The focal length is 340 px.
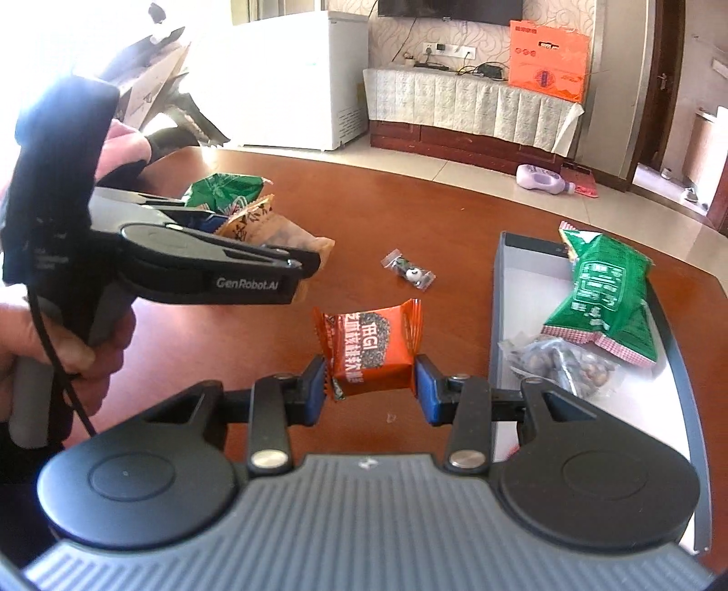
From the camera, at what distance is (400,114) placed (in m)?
1.786

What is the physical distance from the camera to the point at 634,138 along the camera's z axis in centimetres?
147.7

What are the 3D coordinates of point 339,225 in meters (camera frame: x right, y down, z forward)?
(-0.039, -0.067, 0.406)

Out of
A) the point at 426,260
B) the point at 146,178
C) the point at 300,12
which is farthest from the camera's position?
the point at 300,12

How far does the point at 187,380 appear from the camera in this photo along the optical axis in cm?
23.4

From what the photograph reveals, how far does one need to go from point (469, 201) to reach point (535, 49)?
143.6cm

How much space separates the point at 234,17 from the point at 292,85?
0.959 metres

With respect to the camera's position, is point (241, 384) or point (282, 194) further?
point (282, 194)

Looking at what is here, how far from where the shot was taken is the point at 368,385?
128 millimetres

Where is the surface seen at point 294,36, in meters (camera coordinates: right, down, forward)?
(-0.429, -1.363, 1.486)

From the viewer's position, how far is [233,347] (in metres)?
0.263

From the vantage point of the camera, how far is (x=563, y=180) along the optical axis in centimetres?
150.7

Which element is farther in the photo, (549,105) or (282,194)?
(549,105)

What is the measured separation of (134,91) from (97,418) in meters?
1.090

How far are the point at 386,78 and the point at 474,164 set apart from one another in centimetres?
70.2

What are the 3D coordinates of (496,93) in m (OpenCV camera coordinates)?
(0.642, -0.962, 1.460)

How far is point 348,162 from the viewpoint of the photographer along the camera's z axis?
5.909 ft

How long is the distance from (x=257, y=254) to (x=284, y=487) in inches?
4.98

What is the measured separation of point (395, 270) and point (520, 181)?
5.068ft

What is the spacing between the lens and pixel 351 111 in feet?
6.341

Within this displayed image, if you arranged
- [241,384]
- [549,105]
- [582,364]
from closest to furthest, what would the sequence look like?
[582,364] < [241,384] < [549,105]

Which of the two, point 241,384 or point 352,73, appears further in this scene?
point 352,73

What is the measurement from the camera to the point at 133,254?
0.109 metres
